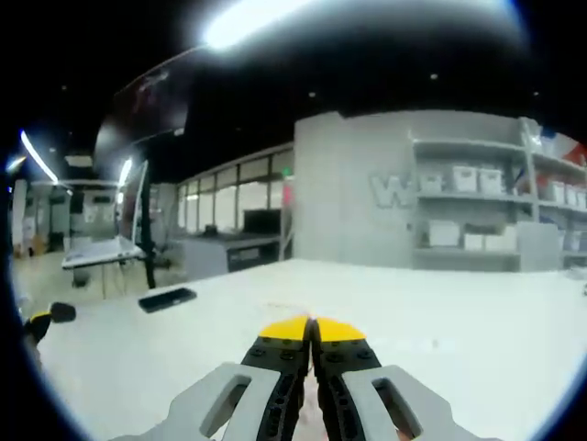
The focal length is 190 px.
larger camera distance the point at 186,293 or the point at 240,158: The point at 240,158.
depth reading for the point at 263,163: 3.96 m.
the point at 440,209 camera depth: 2.02 m.
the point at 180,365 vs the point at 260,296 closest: The point at 180,365.
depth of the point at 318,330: 0.09 m.
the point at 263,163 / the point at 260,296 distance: 3.87 m.
